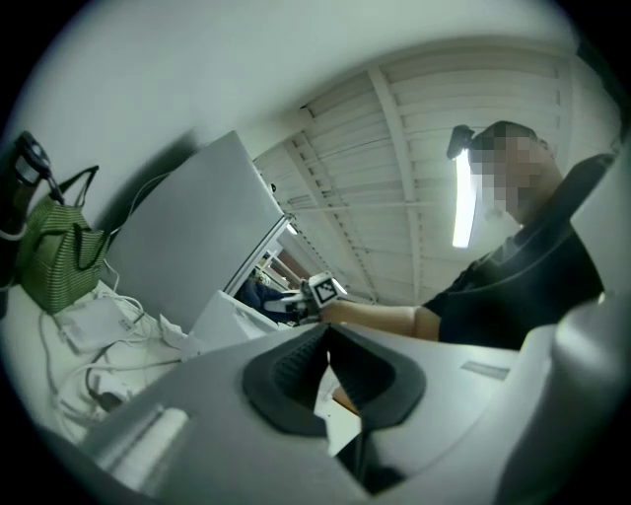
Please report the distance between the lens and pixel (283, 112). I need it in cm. I'd estimate 117.8 cm.
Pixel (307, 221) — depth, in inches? About 134.5 in.
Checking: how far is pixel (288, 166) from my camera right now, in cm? Its depth is about 235.4 cm.
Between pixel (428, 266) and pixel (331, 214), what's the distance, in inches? I get 83.5 in.
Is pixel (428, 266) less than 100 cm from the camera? No
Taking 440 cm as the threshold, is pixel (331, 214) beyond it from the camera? No
